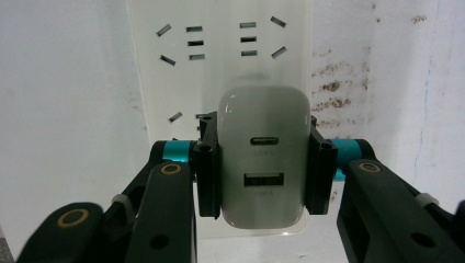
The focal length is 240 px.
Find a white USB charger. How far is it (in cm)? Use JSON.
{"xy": [263, 159], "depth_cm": 8.9}
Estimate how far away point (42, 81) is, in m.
0.146
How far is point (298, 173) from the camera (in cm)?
9.1
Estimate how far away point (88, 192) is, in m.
0.167
